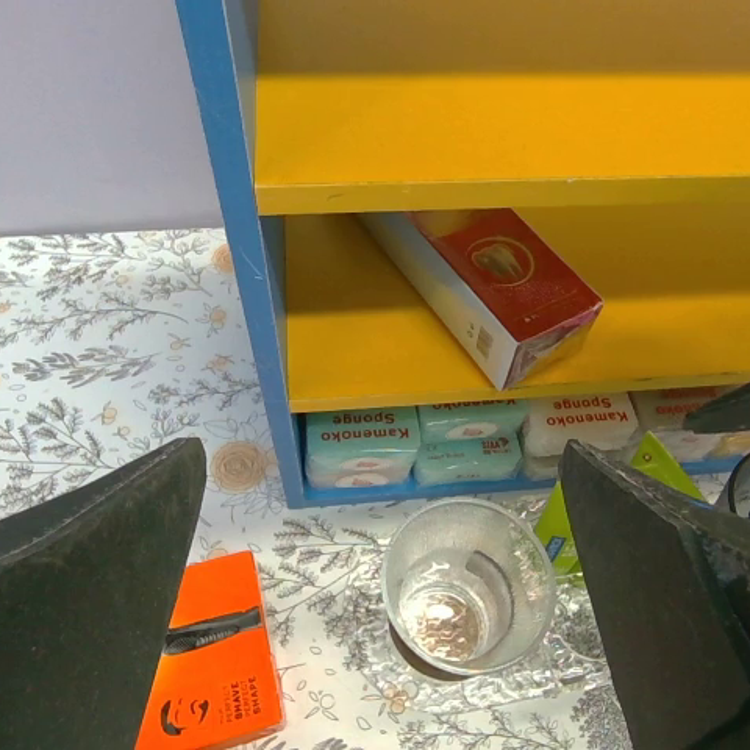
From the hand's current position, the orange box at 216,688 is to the left.
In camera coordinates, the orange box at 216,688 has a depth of 34 cm.
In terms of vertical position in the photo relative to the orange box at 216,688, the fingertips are further up.
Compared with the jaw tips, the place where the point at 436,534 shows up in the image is lower.
